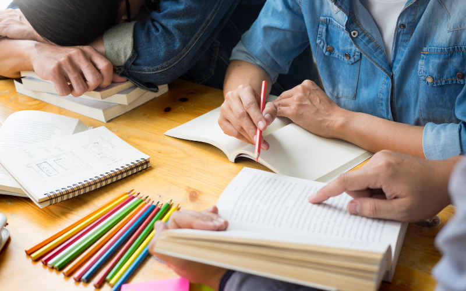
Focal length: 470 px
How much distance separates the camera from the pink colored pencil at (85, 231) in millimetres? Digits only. 618
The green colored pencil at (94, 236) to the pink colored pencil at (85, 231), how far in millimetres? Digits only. 22
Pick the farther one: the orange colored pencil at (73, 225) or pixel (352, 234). orange colored pencil at (73, 225)
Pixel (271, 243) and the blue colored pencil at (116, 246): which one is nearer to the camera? pixel (271, 243)
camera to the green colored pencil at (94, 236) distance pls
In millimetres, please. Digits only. 604
